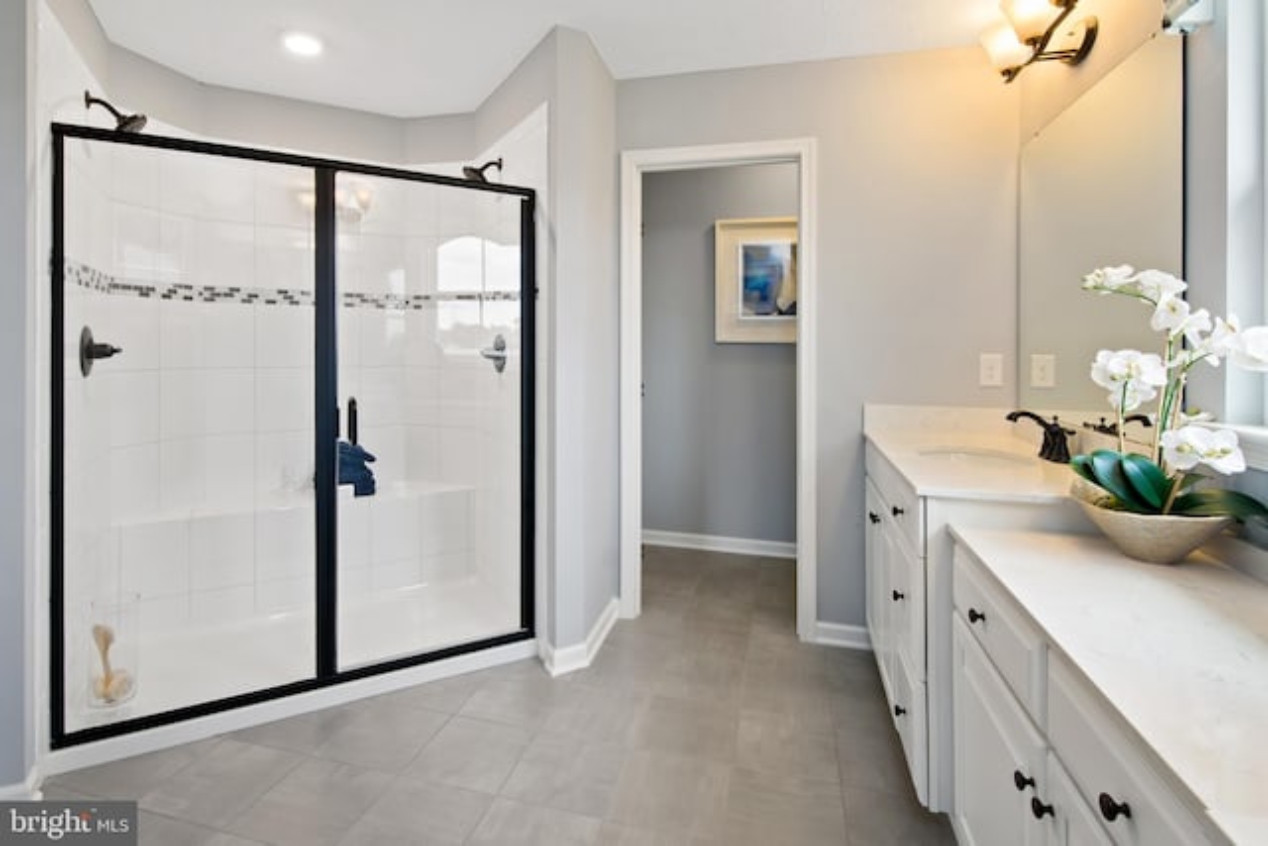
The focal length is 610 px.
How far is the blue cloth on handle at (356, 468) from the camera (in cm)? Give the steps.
Opposite edges: (356, 443), (356, 497)
True size ≈ 22.2 cm
Apparent size = 497 - 443 = 54 px
Depth = focal length × true size / apparent size = 610 × 22.2 / 54 = 250.8 cm
